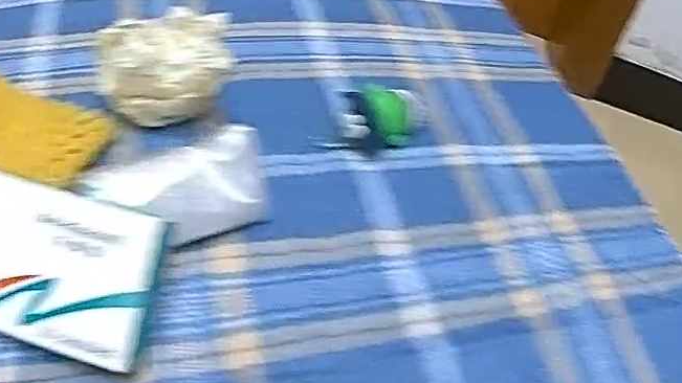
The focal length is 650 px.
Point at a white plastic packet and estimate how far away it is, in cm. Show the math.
Position in the image: (190, 182)
Endpoints: (164, 150), (191, 243)
Span in the image = sqrt((191 - 164)^2 + (243 - 150)^2) = 97 px
Real span: about 3.5 cm
Depth = focal length * real span / span in the image = 650 * 3.5 / 97 = 23.5 cm
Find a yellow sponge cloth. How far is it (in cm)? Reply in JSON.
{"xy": [5, 143], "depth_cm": 22.1}
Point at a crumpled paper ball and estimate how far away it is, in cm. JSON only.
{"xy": [166, 63], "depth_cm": 23.7}
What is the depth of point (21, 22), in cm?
29.1
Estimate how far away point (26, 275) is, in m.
0.18
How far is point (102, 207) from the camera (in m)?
0.18
